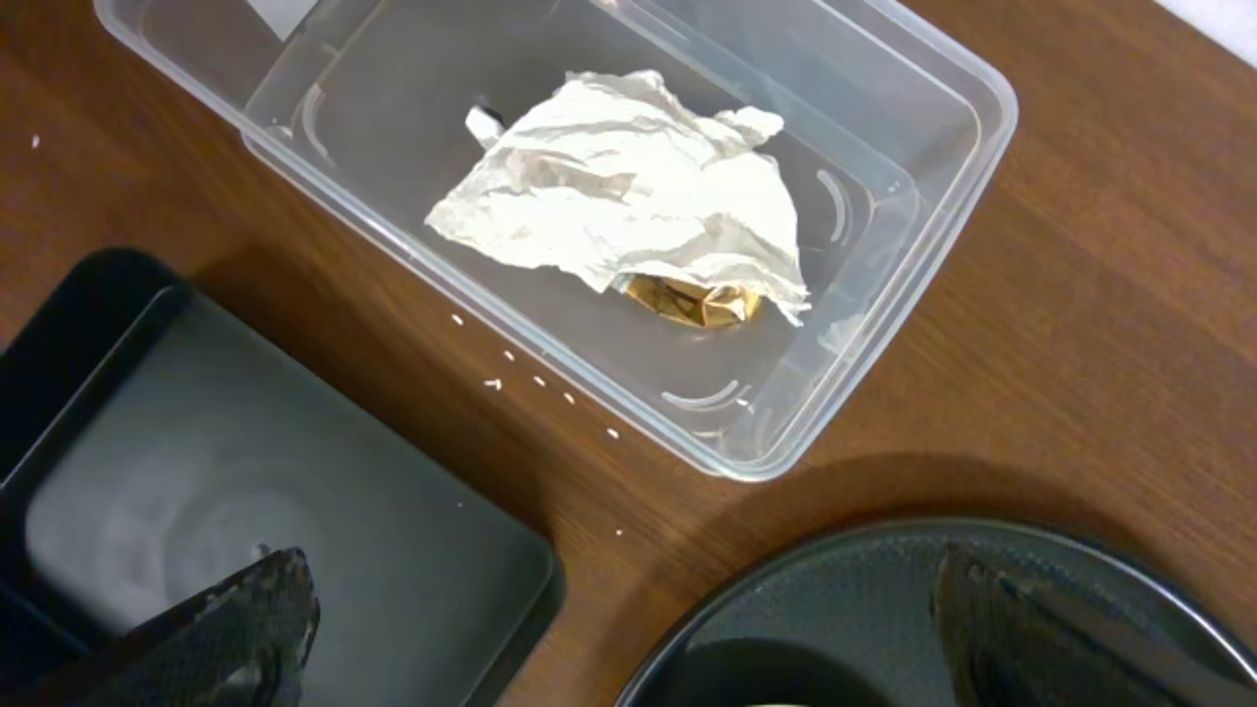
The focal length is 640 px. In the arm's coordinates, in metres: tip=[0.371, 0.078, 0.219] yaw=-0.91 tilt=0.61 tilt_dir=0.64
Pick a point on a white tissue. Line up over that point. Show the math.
White tissue: at (621, 187)
Going straight down, the gripper lands at: (620, 491)
Gap right in the picture ≈ -0.002 m
Gap up in the picture ≈ 0.139 m
Picture right, in the arm's axes = (cos(yaw), sin(yaw)) = (cos(-0.91), sin(-0.91)) = (0.614, -0.790)
Picture up, in the arm's axes = (-sin(yaw), cos(yaw)) = (0.790, 0.614)
Move = gap right * picture right + gap up * picture up = -0.002 * (0.614, -0.790) + 0.139 * (0.790, 0.614) = (0.109, 0.087) m
New position = tip + move = (0.371, 0.078) + (0.109, 0.087) = (0.480, 0.165) m
Length of the move = sqrt(0.109^2 + 0.087^2) = 0.139 m
Already lined up (within 0.02 m)? 0.139 >= 0.02, so no
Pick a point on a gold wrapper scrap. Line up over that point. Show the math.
Gold wrapper scrap: at (704, 307)
Going straight down, the gripper lands at: (620, 491)
Gap right in the picture ≈ 0.038 m
Gap up in the picture ≈ 0.087 m
Picture right, in the arm's axes = (cos(yaw), sin(yaw)) = (cos(-0.91), sin(-0.91)) = (0.614, -0.790)
Picture up, in the arm's axes = (-sin(yaw), cos(yaw)) = (0.790, 0.614)
Move = gap right * picture right + gap up * picture up = 0.038 * (0.614, -0.790) + 0.087 * (0.790, 0.614) = (0.092, 0.023) m
New position = tip + move = (0.371, 0.078) + (0.092, 0.023) = (0.463, 0.101) m
Length of the move = sqrt(0.092^2 + 0.023^2) = 0.095 m
Already lined up (within 0.02 m)? 0.095 >= 0.02, so no
